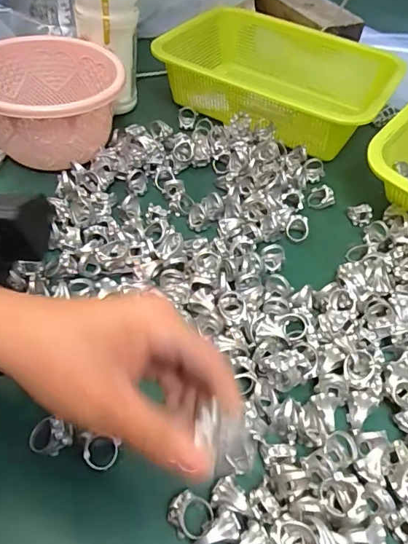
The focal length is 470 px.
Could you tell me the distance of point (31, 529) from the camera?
0.875 feet

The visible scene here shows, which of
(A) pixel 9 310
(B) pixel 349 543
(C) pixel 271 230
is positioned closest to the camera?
(A) pixel 9 310

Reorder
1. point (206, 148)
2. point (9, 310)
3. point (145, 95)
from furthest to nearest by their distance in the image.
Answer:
1. point (145, 95)
2. point (206, 148)
3. point (9, 310)

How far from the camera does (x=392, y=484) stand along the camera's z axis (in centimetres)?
28.2

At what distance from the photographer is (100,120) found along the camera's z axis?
1.438 feet

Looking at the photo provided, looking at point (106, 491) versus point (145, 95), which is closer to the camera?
point (106, 491)

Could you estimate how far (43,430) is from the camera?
11.56 inches

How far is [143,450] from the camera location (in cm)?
17.6

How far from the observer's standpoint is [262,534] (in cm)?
25.7

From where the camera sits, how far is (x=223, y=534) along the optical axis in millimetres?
255

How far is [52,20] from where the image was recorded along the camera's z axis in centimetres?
62.9

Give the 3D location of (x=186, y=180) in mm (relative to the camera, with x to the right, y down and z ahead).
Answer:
(-18, -99, 502)

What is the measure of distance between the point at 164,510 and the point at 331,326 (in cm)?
17.2

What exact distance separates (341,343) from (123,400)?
213mm

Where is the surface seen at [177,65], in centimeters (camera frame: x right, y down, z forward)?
(-3.0, -23.1, 51.4)

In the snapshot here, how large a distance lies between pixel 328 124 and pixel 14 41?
1.088 feet

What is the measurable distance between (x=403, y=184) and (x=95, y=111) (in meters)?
0.285

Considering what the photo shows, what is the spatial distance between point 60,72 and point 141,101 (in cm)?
11.6

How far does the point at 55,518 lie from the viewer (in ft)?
0.893

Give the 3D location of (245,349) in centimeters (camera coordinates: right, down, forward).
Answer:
(3.0, 5.5, 33.7)

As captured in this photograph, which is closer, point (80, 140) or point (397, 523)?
point (397, 523)

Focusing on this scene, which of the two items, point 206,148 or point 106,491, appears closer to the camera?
point 106,491

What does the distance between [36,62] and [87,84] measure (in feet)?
0.179
